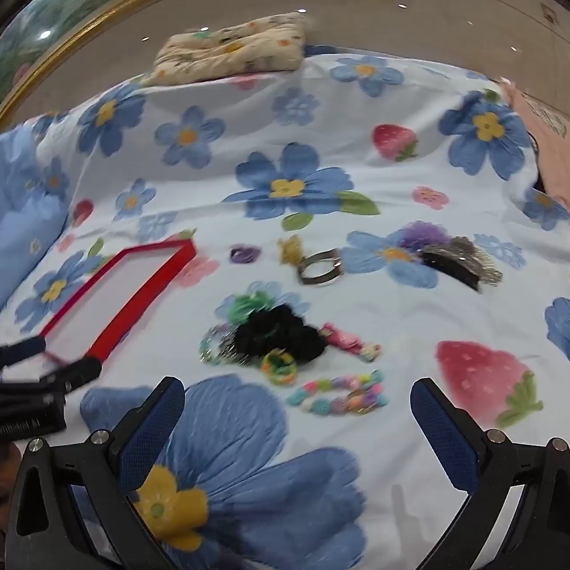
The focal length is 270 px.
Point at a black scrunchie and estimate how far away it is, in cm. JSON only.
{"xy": [269, 329], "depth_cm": 25.6}
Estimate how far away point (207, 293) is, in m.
0.35
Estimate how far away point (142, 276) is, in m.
0.42
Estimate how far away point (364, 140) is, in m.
0.55
